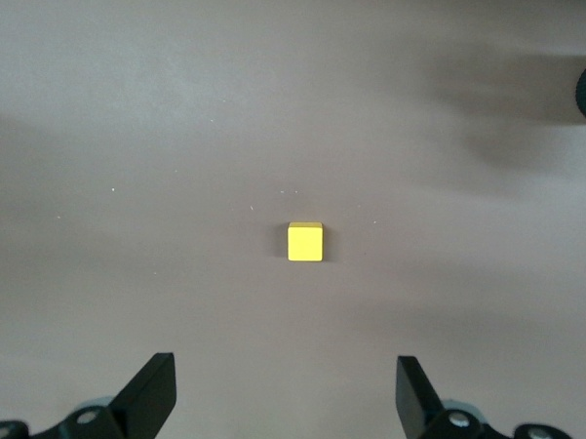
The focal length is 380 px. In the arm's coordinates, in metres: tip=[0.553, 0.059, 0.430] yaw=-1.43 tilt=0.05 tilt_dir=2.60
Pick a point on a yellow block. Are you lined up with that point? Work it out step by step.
Yellow block: at (304, 235)
Going straight down, the gripper lands at: (312, 228)
Offset right in the image: about -0.011 m
Offset up in the image: about -0.009 m
Image right, in the arm's axes = (cos(yaw), sin(yaw)) = (cos(-1.43), sin(-1.43)) = (0.140, -0.990)
Image up, in the arm's axes = (-sin(yaw), cos(yaw)) = (0.990, 0.140)
Move = offset right * image right + offset up * image up = -0.011 * (0.140, -0.990) + (-0.009) * (0.990, 0.140) = (-0.010, 0.010) m
Goal = tip + move = (0.553, 0.059) + (-0.010, 0.010) = (0.543, 0.069) m
Distance to move = sqrt((-0.010)^2 + 0.010^2) = 0.014 m
Lined up (within 0.02 m)? 0.014 < 0.02, so yes
